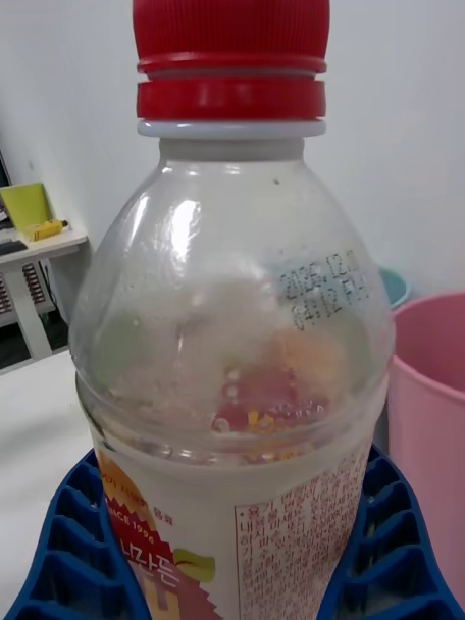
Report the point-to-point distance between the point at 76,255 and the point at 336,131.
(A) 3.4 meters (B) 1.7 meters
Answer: (B) 1.7 meters
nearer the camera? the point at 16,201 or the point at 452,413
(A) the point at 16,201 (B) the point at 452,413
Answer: (B) the point at 452,413
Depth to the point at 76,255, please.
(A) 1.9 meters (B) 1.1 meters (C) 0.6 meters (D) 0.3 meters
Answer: (A) 1.9 meters
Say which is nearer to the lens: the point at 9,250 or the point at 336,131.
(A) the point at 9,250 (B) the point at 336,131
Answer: (B) the point at 336,131
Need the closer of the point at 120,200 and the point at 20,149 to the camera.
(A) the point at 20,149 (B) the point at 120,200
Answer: (B) the point at 120,200
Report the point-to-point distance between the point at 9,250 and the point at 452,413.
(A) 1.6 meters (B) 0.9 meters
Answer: (A) 1.6 meters
